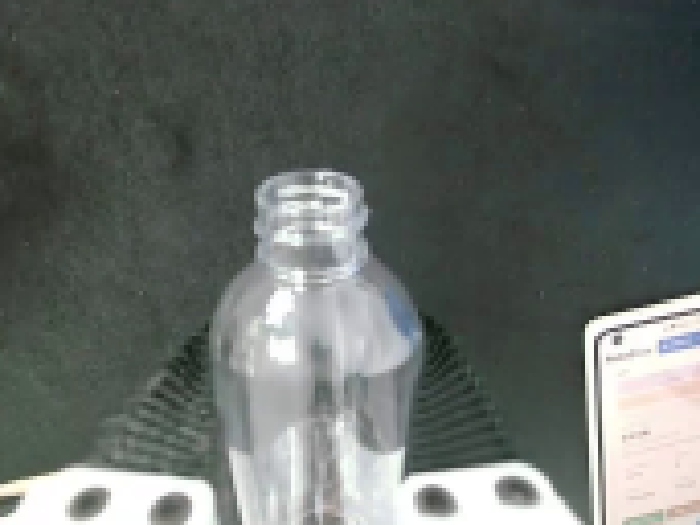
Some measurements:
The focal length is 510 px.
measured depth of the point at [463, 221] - 23.7 centimeters
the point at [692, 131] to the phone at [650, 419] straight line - 15.4 centimeters
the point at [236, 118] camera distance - 20.7 centimeters
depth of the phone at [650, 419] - 28.3 centimeters
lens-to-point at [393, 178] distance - 22.6 centimeters
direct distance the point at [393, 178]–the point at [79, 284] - 14.3 centimeters
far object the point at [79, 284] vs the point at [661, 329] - the point at [661, 329]
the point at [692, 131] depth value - 24.5 centimeters
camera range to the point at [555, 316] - 26.0 centimeters
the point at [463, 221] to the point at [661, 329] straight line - 12.5 centimeters
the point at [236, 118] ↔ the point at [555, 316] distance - 18.2 centimeters
